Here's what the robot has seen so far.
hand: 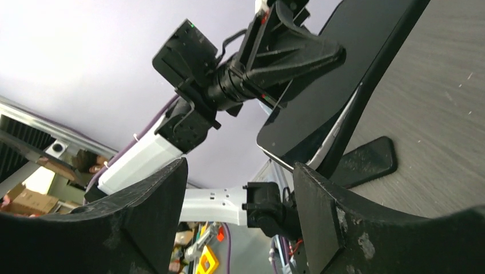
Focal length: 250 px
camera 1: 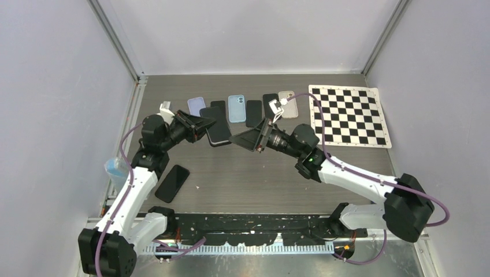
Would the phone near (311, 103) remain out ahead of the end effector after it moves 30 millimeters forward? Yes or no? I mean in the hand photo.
yes
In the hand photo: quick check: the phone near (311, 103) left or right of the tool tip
right
